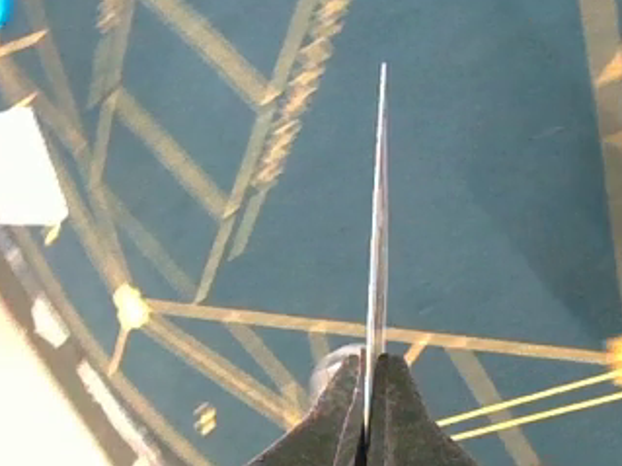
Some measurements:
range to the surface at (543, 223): 22.8 centimeters
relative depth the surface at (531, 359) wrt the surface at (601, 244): 3.2 centimeters
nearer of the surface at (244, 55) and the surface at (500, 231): the surface at (500, 231)
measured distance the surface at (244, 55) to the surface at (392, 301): 10.9 centimeters
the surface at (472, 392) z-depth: 27.2 centimeters
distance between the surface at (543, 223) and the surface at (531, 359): 5.0 centimeters
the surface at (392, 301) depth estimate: 28.6 centimeters
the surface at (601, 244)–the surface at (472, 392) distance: 8.3 centimeters
